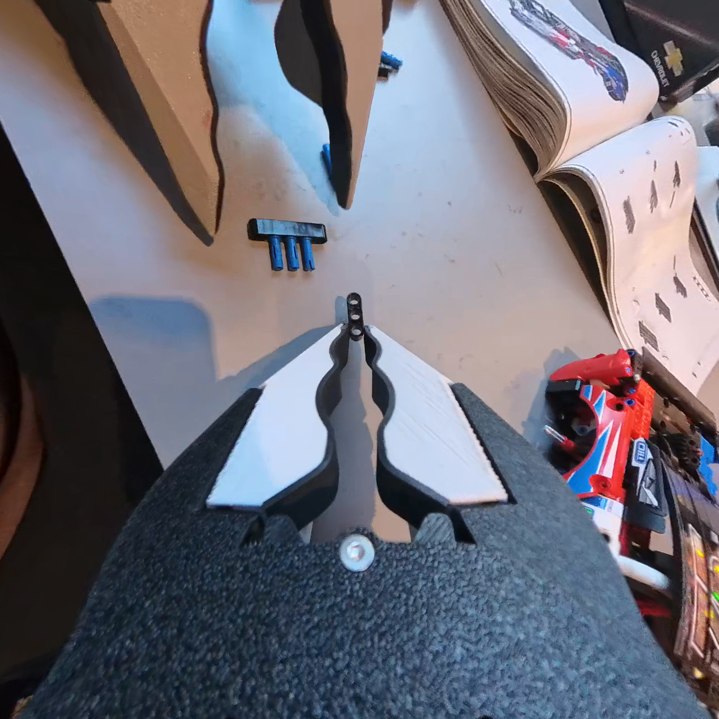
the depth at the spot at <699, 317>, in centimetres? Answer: Looks like 33.1cm.
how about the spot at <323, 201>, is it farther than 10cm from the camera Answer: yep
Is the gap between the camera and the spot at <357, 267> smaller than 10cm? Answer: nope
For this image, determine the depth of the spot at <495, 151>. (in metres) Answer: Close to 0.239m.
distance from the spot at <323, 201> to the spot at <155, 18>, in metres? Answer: I'd say 0.096m.
